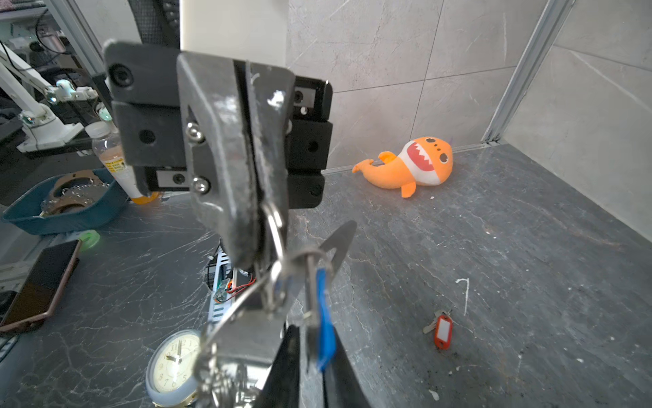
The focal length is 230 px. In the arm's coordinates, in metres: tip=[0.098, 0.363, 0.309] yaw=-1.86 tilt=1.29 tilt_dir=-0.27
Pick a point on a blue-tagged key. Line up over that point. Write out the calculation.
Blue-tagged key: at (324, 328)
Spot straight below the gripper: (308, 335)
Offset right in the image ~ 0.007 m
Offset up in the image ~ -0.002 m
Image right, in the arm's axes = (cos(yaw), sin(yaw)) = (cos(-1.86), sin(-1.86)) = (-0.285, -0.958)
Image up, in the arm's axes = (-sin(yaw), cos(yaw)) = (0.958, -0.285)
Move = offset right * image right + offset up * image up = 0.007 * (-0.285, -0.958) + (-0.002) * (0.958, -0.285) = (-0.004, -0.006) m
Target = tip + move = (0.098, 0.363) + (-0.004, -0.006) = (0.094, 0.357) m
Length of the move = sqrt((-0.004)**2 + (-0.006)**2) = 0.007 m
Lined up to begin with (within 0.02 m)? 0.007 < 0.02, so yes
